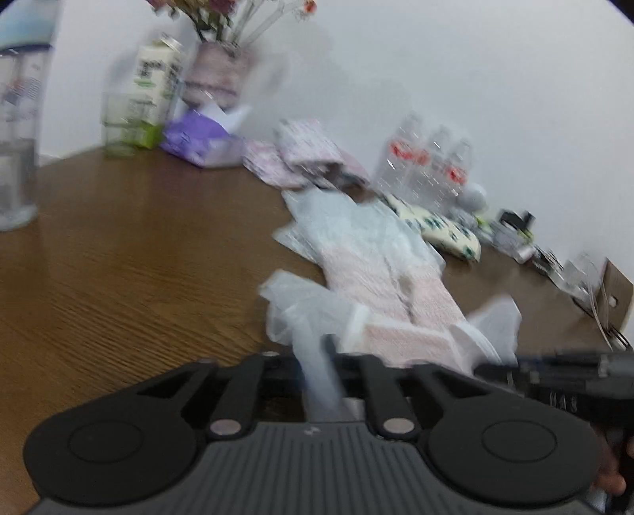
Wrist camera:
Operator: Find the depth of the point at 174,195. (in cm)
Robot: Relative to the camera, the point at 174,195 sits at a depth of 34 centimetres.
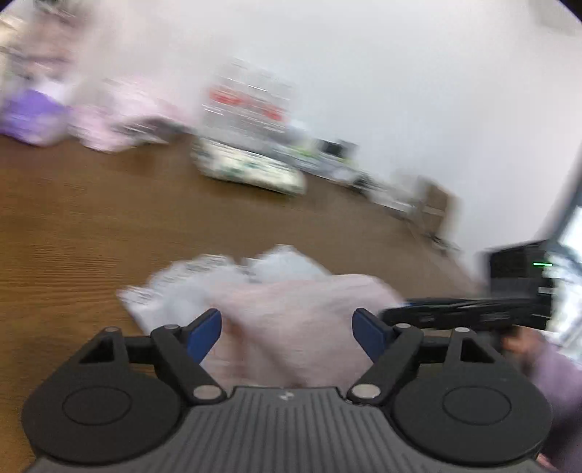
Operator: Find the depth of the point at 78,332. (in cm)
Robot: Relative to the camera, the point at 78,332 sits at a depth of 14 centimetres.
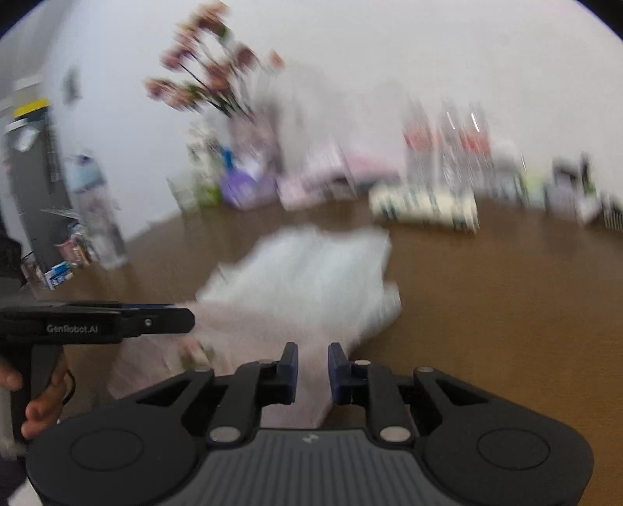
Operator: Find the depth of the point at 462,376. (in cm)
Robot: Relative to the camera, the point at 462,376 sits at a depth of 20 centimetres.
